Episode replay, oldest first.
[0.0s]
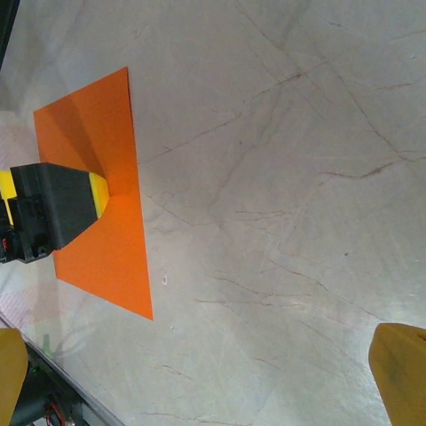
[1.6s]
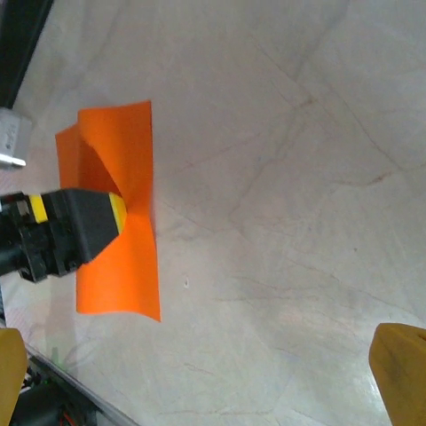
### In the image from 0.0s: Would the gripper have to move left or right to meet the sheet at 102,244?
Easy: left.

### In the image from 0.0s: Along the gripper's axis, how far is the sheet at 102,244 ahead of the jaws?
The sheet at 102,244: 198 millimeters.

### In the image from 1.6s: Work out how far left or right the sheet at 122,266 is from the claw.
Should be 65 millimeters left.

